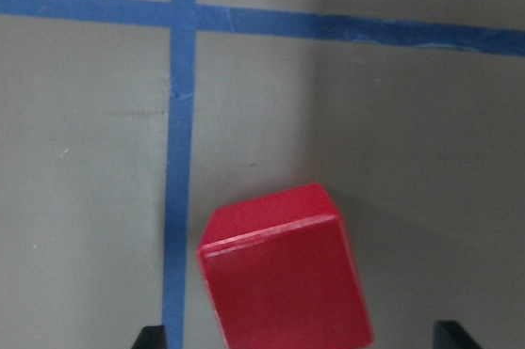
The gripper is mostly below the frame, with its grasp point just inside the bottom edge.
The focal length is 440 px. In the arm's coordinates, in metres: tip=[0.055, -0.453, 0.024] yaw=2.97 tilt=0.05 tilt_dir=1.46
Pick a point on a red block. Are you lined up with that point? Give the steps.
Red block: pixel (275, 257)
Where the gripper would land: (296, 333)
Gap right in the image ~ -0.008 m
Gap up in the image ~ 0.034 m
Image right, in the arm's axes = (cos(yaw), sin(yaw)) = (cos(2.97), sin(2.97)) = (-0.985, 0.171)
Image up, in the arm's axes = (-sin(yaw), cos(yaw)) = (-0.171, -0.985)
Move = gap right * image right + gap up * image up = -0.008 * (-0.985, 0.171) + 0.034 * (-0.171, -0.985) = (0.002, -0.035) m
Target = tip + move = (0.055, -0.453) + (0.002, -0.035) = (0.057, -0.488) m
Length of the move = sqrt(0.002**2 + (-0.035)**2) = 0.035 m
Lined up (within 0.02 m)? 0.035 >= 0.02, so no
